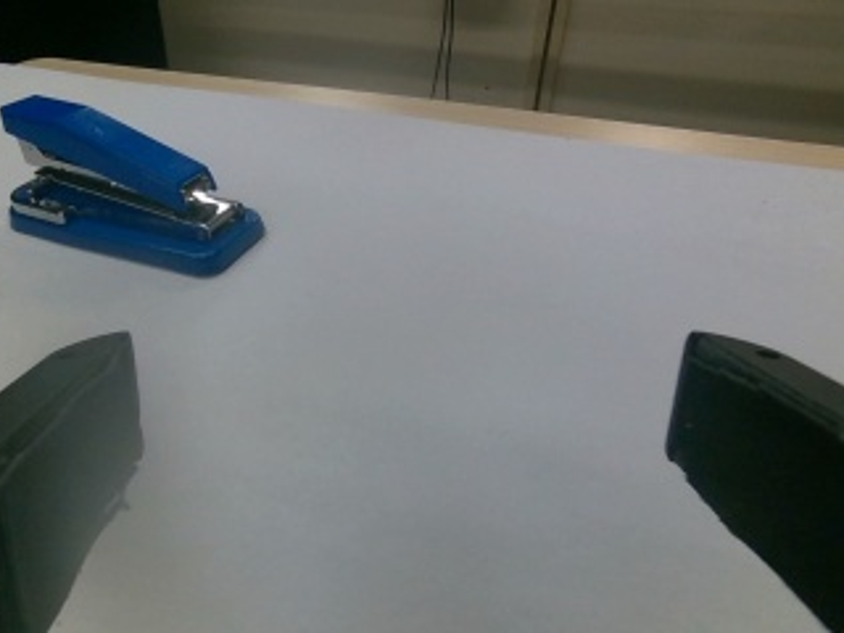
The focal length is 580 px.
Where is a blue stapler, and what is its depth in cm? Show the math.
Pixel: (114, 199)
Edge pixels: (111, 255), (141, 132)
Span in the image = √((141 - 111)² + (255 - 132)²) = 127 px
Real span ≈ 5.9 cm
Distance = focal length × real span / span in the image = 580 × 5.9 / 127 = 26.9 cm
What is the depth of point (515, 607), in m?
0.143
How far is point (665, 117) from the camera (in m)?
1.329
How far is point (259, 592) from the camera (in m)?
0.148
